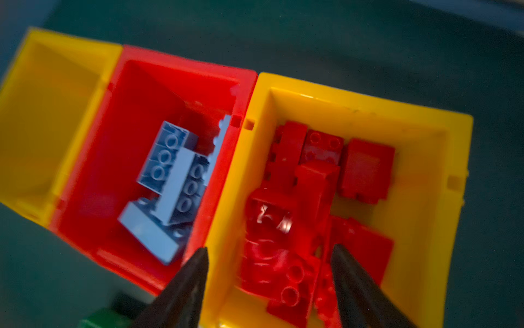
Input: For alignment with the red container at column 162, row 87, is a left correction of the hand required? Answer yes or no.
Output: yes
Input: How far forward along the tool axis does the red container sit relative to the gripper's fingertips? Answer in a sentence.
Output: In the pointing direction, the distance still to close between the jaws and the red container is 12.2 cm.
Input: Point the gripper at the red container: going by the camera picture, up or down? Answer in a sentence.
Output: In the gripper's camera frame, the direction toward the red container is up.
